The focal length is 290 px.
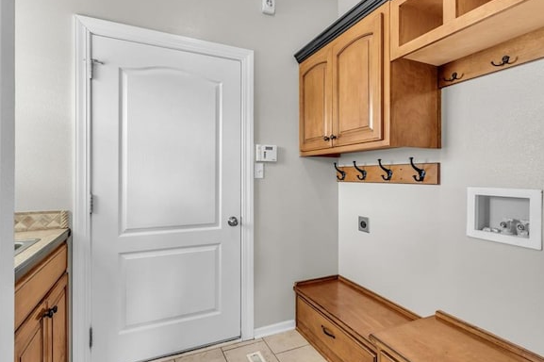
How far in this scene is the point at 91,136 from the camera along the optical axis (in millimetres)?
1698

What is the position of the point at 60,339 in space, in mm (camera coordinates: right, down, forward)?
(-1108, 832, 1525)

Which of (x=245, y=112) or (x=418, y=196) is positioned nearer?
(x=418, y=196)

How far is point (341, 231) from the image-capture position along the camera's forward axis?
241 centimetres

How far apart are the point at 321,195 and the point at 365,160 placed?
46 centimetres

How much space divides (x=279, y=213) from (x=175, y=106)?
1.07 meters

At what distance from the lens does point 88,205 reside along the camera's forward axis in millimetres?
1690

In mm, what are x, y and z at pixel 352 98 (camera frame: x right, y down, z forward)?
(472, -487, 1694)

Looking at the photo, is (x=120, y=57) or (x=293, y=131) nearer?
(x=120, y=57)

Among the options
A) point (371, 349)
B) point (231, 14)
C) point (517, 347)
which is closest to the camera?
point (517, 347)

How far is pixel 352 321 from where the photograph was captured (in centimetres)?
174

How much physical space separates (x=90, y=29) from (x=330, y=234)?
218 centimetres

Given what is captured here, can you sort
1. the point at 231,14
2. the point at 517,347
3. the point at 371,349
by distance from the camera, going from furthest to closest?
the point at 231,14 → the point at 371,349 → the point at 517,347

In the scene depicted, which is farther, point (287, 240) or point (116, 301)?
point (287, 240)

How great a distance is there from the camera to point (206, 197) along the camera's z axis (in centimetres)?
199

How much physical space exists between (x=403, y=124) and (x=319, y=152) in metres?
0.66

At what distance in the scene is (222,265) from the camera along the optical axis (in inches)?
80.9

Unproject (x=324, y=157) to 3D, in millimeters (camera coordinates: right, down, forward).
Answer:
(433, -192, 2374)

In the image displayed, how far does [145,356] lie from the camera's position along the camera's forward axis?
186 cm

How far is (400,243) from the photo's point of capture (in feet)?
6.03

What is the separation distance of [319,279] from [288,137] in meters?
1.17

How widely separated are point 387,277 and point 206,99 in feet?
5.60

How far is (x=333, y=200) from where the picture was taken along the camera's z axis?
2419mm
